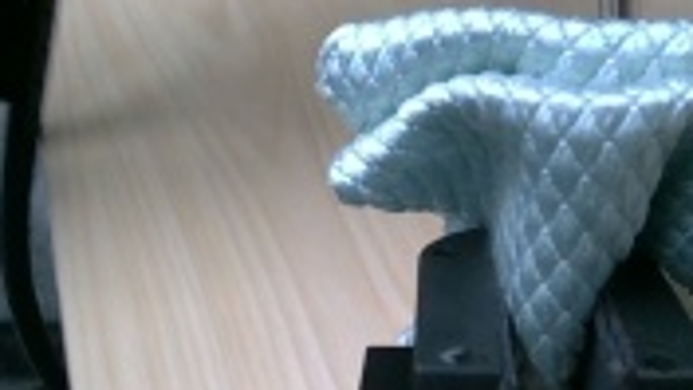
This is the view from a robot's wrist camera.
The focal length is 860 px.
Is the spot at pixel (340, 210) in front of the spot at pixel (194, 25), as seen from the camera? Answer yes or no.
yes
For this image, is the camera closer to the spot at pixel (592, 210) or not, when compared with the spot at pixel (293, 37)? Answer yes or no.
yes
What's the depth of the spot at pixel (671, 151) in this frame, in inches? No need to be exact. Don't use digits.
three inches
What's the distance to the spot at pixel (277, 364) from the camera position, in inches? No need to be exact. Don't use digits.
eight inches
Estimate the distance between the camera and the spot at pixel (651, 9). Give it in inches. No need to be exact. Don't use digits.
ten inches
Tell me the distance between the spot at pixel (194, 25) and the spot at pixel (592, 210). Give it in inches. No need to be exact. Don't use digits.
ten inches
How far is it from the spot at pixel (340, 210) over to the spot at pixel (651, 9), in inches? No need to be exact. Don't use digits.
four inches
